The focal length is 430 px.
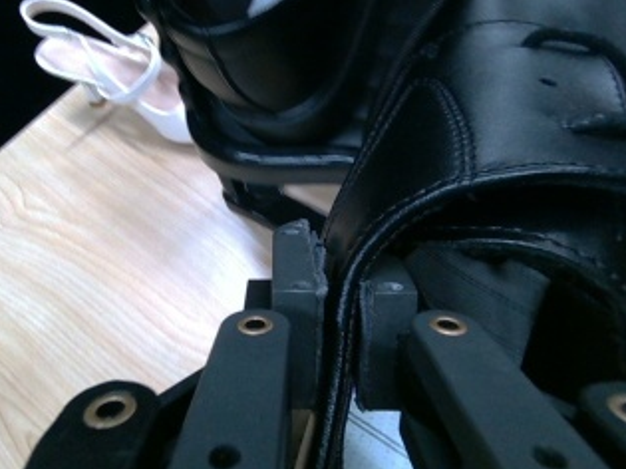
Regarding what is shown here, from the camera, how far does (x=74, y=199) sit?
38.6cm

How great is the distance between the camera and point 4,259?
1.189 ft

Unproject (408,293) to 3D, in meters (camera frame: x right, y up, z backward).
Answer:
(0.017, -0.010, -0.078)

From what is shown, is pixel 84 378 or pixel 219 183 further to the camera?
pixel 219 183

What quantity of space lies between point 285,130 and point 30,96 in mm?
440

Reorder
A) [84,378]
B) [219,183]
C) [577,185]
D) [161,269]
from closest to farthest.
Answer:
1. [577,185]
2. [84,378]
3. [161,269]
4. [219,183]

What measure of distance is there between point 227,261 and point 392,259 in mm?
261

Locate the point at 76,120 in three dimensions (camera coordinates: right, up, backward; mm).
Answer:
(-249, 120, -440)

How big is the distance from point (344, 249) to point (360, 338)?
1.8 cm

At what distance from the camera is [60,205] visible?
1.262 ft

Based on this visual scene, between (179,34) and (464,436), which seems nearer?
(464,436)

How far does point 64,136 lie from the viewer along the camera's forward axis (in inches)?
16.97

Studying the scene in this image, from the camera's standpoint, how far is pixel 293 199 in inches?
13.55

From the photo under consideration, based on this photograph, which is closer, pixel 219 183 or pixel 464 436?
pixel 464 436

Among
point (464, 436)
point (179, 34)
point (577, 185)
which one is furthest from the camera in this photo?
point (179, 34)

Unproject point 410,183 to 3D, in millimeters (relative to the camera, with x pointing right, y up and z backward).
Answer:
(19, 10, -84)

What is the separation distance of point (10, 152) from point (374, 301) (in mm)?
486

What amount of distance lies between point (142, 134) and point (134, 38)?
0.291ft

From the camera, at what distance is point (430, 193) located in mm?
80

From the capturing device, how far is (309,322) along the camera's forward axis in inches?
3.17

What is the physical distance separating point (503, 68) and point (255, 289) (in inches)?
2.84

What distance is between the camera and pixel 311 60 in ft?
0.644

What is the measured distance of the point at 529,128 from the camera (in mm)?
84
